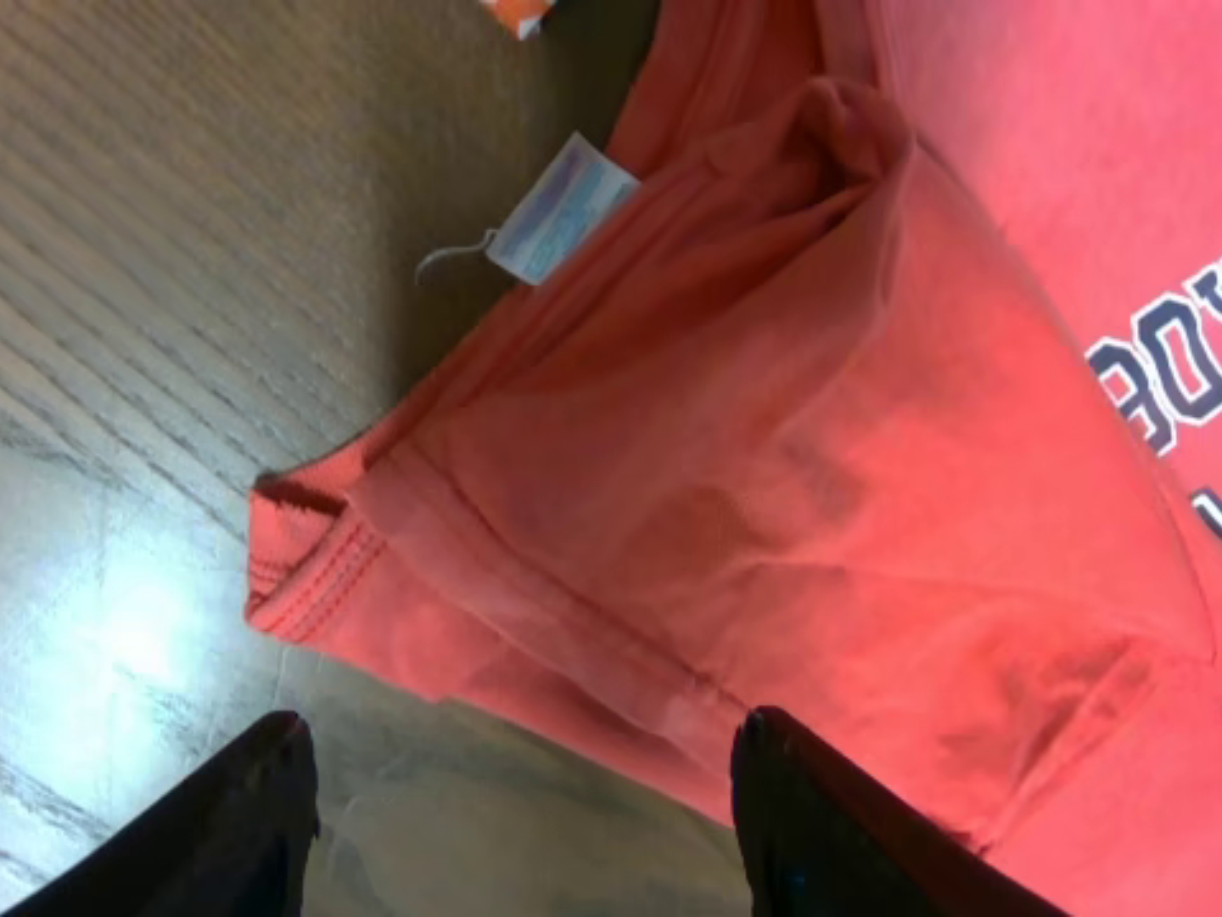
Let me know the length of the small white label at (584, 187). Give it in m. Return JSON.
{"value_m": 0.033}
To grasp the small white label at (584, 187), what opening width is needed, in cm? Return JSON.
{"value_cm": 1.5}
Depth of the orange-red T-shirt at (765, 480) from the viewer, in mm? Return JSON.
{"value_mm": 190}
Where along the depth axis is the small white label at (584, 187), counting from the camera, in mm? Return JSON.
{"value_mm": 185}
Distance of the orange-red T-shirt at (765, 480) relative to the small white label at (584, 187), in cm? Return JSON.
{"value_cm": 7.8}
